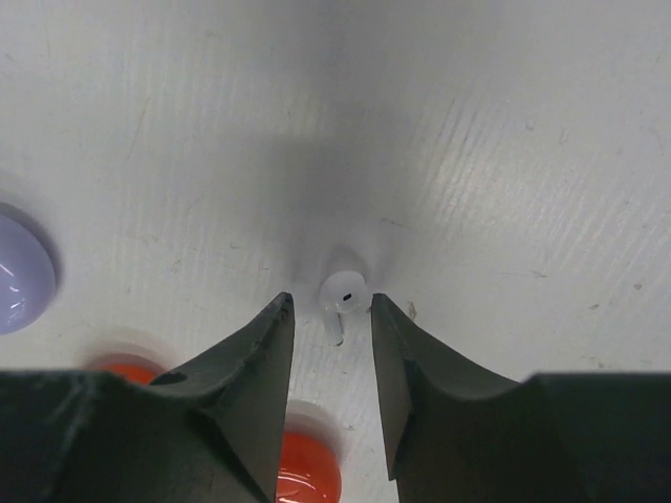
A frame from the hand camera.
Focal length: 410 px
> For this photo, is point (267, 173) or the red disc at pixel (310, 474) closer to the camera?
Point (267, 173)
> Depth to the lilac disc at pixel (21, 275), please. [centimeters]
14.5 cm
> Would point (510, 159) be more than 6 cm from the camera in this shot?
Yes
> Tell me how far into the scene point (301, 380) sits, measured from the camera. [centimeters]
17.5 cm
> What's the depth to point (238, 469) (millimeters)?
68 mm
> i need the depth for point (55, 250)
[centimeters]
15.8 cm
